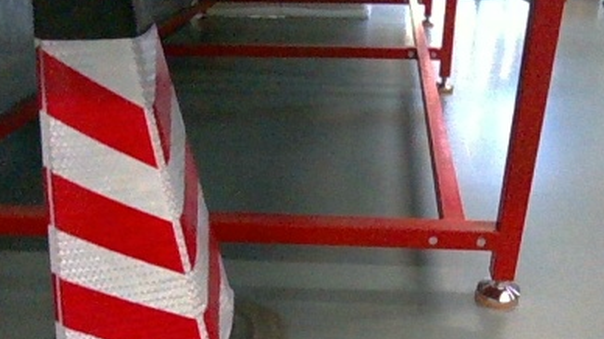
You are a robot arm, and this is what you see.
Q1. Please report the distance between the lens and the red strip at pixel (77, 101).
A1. 65.0 cm

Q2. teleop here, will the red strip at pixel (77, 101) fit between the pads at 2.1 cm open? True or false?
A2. false

